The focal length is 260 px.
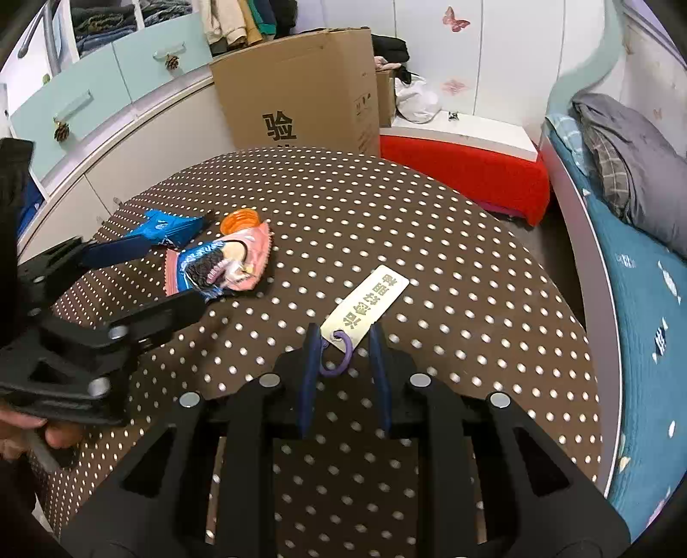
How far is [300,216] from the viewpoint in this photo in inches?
7.71

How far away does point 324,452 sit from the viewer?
0.096m

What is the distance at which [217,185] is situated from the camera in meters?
0.247

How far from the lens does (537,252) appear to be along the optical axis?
3.199 ft

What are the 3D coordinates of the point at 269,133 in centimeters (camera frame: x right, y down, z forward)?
(-24.4, -42.3, 75.2)

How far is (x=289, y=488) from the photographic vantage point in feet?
0.278

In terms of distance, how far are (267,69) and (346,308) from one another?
741 millimetres

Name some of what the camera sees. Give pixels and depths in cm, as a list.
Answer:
- cream tag (372, 303): 14.1 cm

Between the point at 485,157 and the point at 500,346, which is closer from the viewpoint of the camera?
the point at 500,346

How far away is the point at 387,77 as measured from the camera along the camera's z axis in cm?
84.0

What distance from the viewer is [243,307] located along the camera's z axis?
150 millimetres

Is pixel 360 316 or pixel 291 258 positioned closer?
pixel 360 316

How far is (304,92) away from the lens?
611mm

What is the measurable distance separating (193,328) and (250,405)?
0.106 meters

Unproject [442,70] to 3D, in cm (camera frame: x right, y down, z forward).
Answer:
(46.1, -92.2, 94.0)

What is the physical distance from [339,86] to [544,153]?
106.4 cm

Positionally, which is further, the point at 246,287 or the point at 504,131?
the point at 504,131

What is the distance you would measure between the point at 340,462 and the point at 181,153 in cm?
86.9
